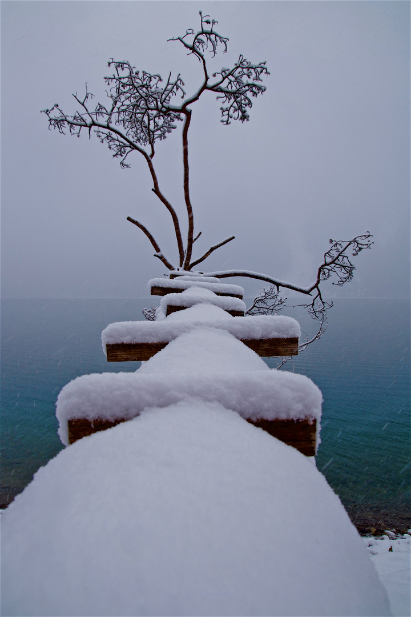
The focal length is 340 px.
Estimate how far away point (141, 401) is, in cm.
81.0
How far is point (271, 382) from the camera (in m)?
0.838
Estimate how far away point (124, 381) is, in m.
0.814
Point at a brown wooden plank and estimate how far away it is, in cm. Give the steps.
Location: (272, 427)
Edges: (69, 427), (315, 434)
Size in the image = √((315 − 69)² + (434 − 427)²) = 246 px
Actual size ≈ 59.0 cm
Depth = focal length × actual size ÷ size in the image = 340 × 59.0 ÷ 246 = 81.5 cm
